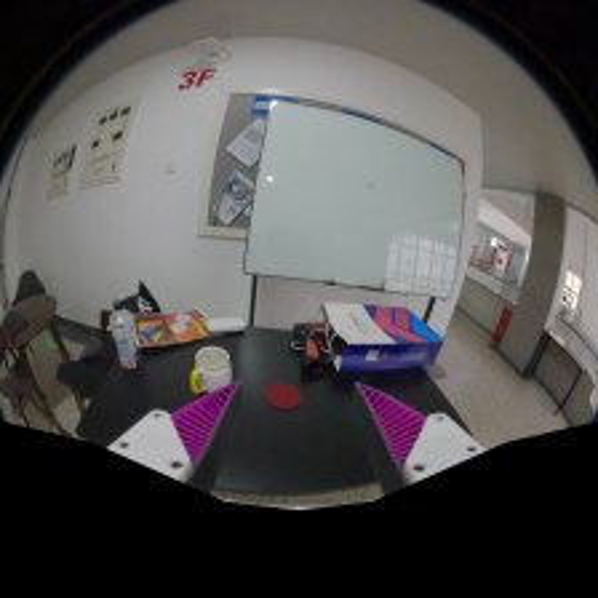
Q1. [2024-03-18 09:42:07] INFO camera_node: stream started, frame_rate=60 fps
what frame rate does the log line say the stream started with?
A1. the log line says the stream started at 60 fps.

Q2. Would you say the surface at (166, 380) lies more than 300 millimeters from where the camera is? (yes/no)
A2. yes

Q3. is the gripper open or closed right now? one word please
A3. open

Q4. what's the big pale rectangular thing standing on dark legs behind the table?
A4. it's a whiteboard on a stand.

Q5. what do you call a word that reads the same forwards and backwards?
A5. a word like that is called a palindrome.

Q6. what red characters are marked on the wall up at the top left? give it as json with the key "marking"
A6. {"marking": "3F"}

Q7. Relative to the camera, is the dark table at (294, 455) farther off than the bottle at (124, 337)? (yes/no)
A7. no

